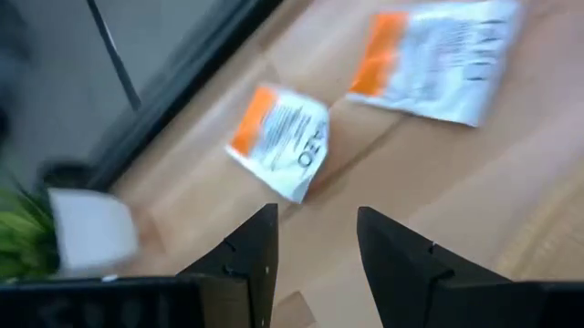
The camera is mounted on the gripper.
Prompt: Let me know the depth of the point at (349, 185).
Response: About 19.6 cm.

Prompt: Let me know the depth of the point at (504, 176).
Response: About 15.7 cm.

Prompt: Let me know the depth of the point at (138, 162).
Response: About 29.7 cm.

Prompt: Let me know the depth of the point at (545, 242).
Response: About 14.4 cm.

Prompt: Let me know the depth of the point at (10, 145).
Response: About 239.3 cm.

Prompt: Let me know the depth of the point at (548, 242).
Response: About 14.3 cm.

